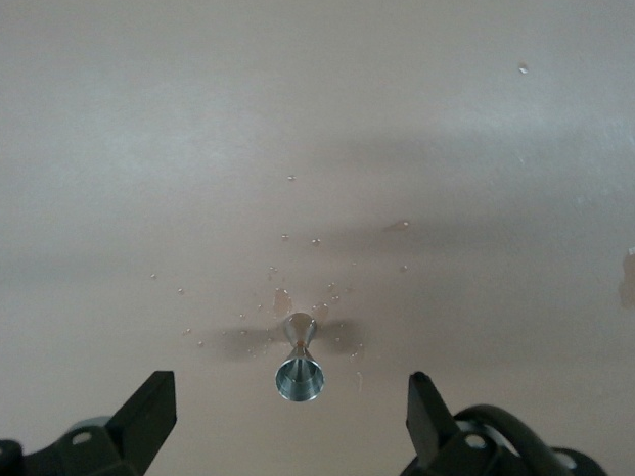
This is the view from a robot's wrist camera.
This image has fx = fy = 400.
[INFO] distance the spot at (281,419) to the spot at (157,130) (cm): 39.1
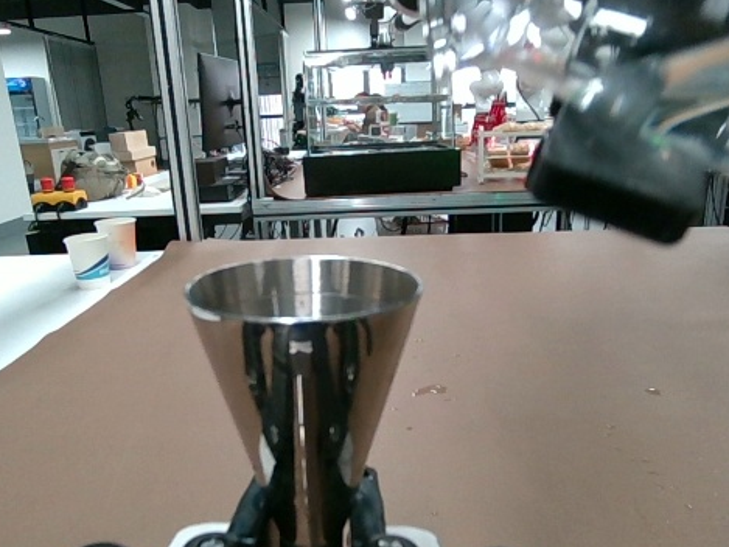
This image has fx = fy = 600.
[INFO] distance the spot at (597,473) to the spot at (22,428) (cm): 48.4
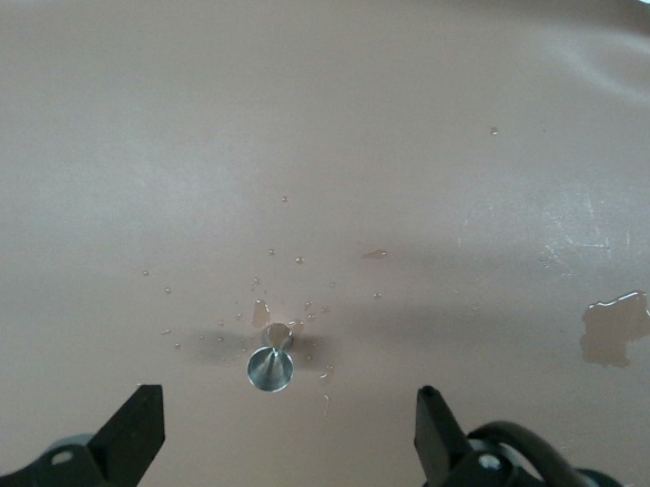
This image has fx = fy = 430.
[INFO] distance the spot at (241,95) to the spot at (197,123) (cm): 6.4
